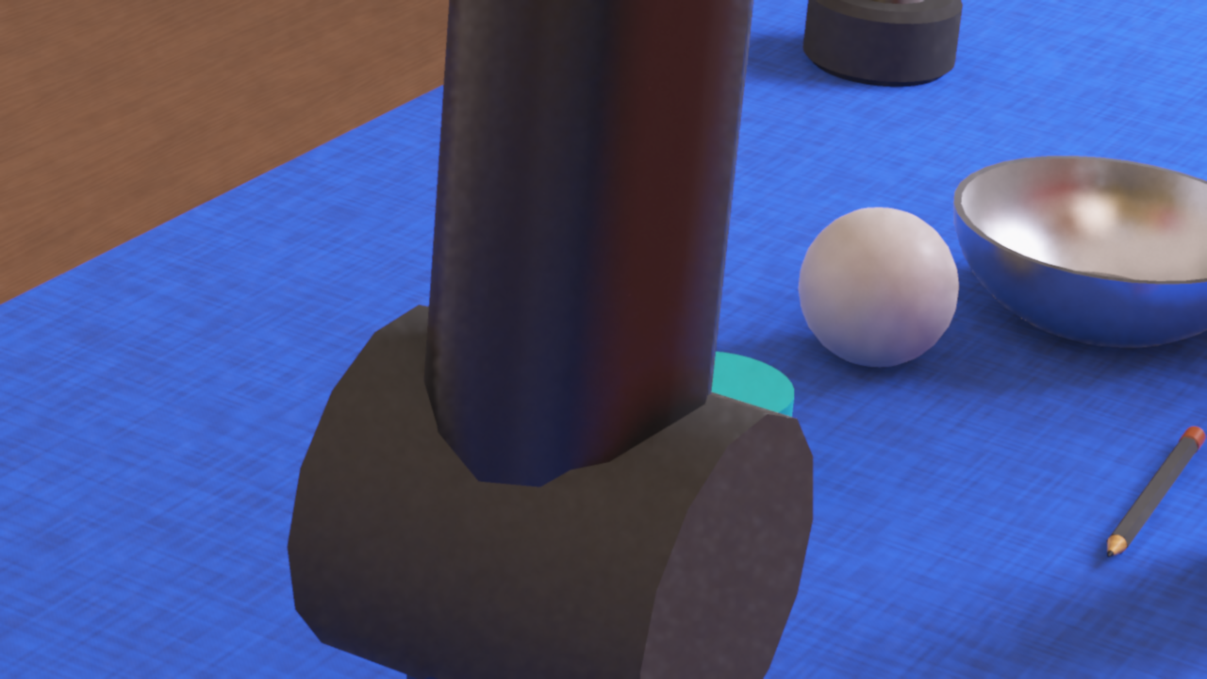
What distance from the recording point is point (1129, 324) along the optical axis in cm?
113.8

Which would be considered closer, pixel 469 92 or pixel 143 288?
pixel 469 92

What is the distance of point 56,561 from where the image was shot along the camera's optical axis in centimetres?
96.9

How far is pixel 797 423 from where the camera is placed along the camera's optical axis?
776 mm

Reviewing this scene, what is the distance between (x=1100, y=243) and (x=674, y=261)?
0.531 metres

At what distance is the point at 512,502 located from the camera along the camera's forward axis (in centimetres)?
74.5

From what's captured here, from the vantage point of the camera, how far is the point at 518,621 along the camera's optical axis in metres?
0.745

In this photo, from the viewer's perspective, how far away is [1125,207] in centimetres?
123.2

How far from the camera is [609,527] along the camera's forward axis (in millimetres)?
735

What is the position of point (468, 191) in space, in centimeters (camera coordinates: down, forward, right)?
(-3.4, 72.8, -3.1)

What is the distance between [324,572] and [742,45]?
0.542 ft

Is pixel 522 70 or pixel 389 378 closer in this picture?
pixel 522 70

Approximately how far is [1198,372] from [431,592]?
1.578ft

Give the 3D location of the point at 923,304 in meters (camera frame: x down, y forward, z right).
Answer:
(-0.012, 1.110, 0.112)

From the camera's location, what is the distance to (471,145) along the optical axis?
723 millimetres

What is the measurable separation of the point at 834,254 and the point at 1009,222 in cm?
13.1

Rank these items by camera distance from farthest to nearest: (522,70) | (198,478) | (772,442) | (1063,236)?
1. (1063,236)
2. (198,478)
3. (772,442)
4. (522,70)
